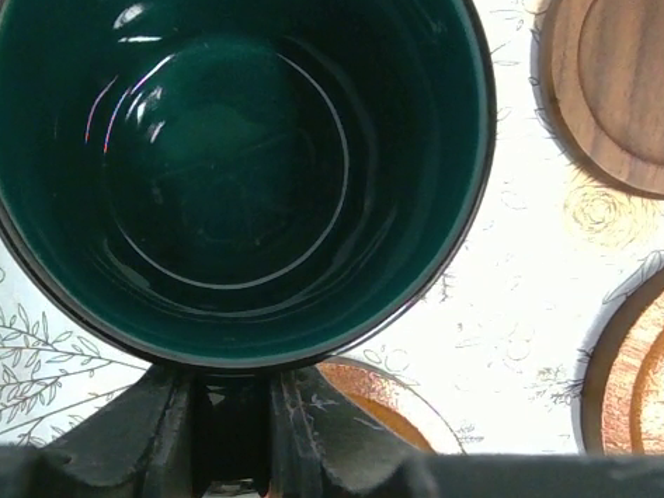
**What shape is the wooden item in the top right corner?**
Round

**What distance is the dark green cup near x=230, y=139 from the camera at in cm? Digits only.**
13.9

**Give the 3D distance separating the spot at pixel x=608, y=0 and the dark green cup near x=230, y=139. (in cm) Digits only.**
13.8

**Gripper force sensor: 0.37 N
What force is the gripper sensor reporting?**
The gripper force sensor reports 0.37 N.

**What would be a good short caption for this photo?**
Gripper at a mug, coasters nearby

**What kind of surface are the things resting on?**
White surface with a botanical print

